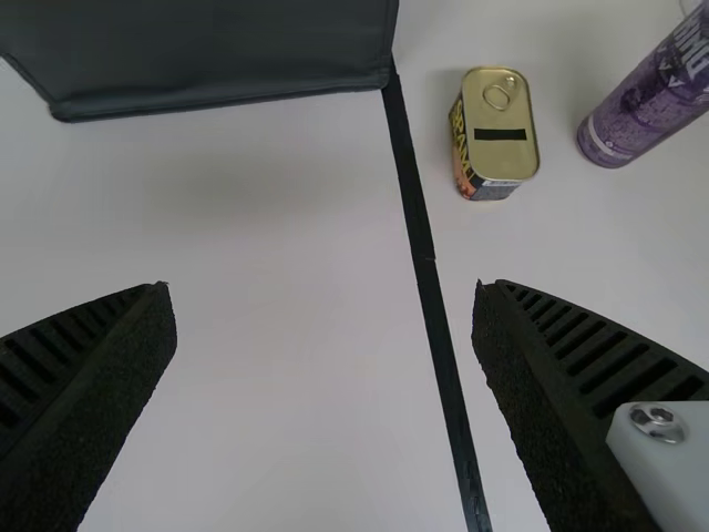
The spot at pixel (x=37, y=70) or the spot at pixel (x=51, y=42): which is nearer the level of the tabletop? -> The spot at pixel (x=37, y=70)
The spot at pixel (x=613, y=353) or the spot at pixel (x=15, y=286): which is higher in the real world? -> The spot at pixel (x=613, y=353)
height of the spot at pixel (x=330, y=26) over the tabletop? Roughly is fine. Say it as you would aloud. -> Seventy-two millimetres
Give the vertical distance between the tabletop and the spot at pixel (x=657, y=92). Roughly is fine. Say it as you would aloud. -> Ninety-seven millimetres
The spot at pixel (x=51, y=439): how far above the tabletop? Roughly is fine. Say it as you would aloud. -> Two hundred seventy-eight millimetres
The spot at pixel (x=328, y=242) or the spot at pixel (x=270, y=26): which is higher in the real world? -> The spot at pixel (x=270, y=26)
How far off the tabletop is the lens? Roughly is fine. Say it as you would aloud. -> Three hundred fifty millimetres
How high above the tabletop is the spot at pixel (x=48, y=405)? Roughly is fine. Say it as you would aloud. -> Two hundred seventy-five millimetres
